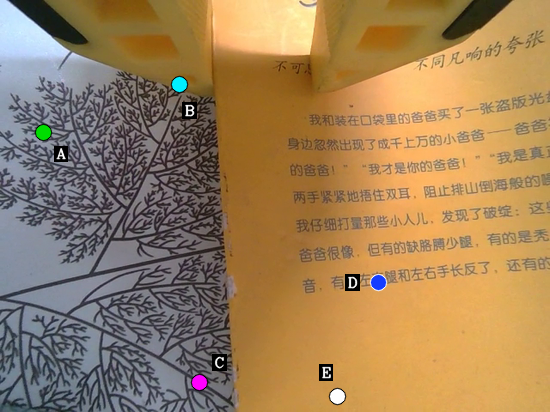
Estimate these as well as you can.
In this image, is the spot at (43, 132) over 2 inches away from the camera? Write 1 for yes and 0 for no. 1
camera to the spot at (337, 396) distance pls approx. 3.0 inches
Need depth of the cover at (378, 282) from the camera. approx. 3.3 inches
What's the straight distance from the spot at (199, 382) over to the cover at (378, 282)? approx. 2.0 inches
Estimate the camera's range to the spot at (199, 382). approx. 3.2 inches
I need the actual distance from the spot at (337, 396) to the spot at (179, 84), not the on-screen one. approx. 3.3 inches
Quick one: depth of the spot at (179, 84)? approx. 3.2 inches
